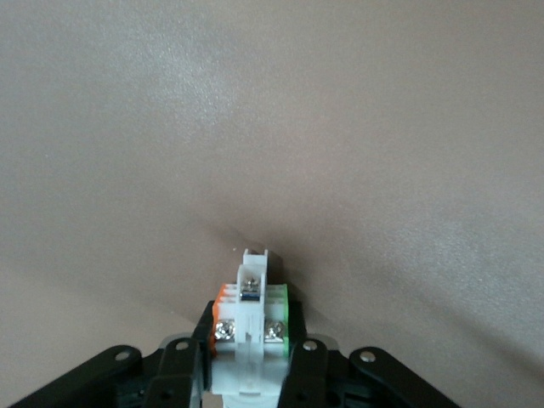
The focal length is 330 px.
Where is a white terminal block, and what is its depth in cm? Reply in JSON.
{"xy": [250, 363], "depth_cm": 12.7}
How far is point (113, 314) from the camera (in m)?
0.167
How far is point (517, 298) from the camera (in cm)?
15.0
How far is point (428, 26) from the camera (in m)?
0.138
